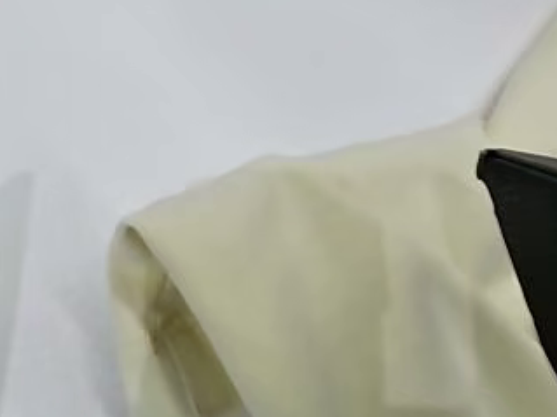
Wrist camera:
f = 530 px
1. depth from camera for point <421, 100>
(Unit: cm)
15.7cm
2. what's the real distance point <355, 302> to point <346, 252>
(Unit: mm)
14mm
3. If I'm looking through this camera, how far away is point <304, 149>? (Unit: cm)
14.0cm
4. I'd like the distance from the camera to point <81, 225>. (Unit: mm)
119mm
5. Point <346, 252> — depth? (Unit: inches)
4.7in
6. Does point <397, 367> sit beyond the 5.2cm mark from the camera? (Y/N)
Y
